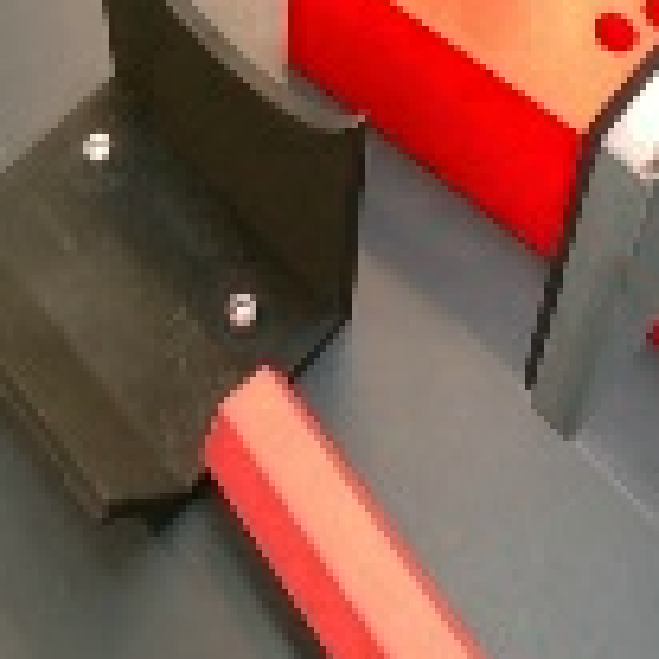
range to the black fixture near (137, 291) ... 0.34m.
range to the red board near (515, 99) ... 0.33m.
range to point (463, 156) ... 0.36m.
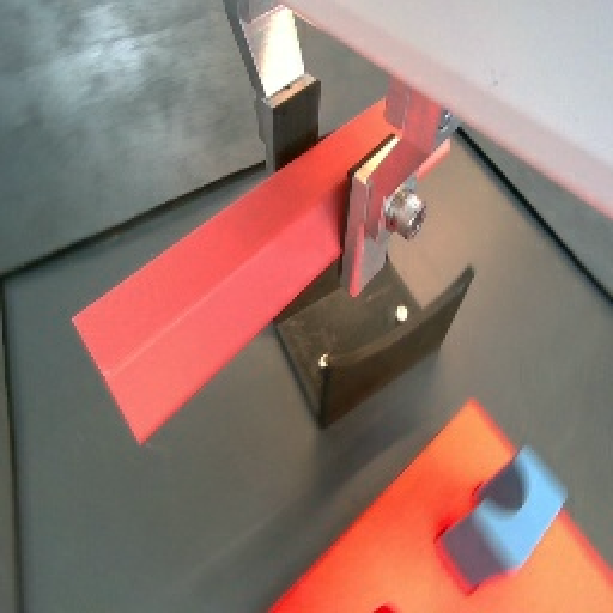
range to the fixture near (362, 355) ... 0.24m.
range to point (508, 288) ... 0.35m.
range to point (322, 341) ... 0.31m.
